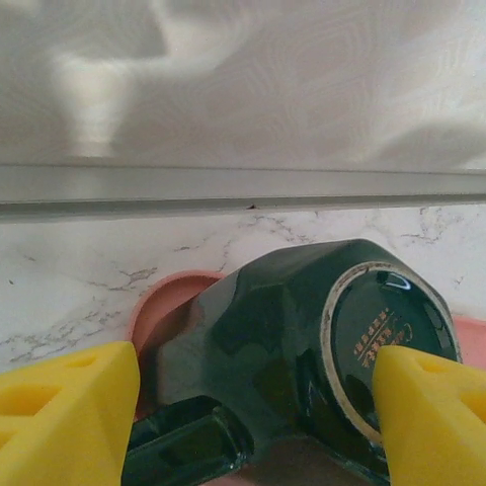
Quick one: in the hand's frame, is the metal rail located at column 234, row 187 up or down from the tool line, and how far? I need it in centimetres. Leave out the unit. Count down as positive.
2.2
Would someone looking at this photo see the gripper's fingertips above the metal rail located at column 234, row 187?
no
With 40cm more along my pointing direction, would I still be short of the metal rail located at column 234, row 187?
no
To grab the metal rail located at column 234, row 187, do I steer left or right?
left
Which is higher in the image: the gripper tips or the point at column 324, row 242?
the point at column 324, row 242
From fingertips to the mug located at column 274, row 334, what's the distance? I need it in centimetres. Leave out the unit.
0.9
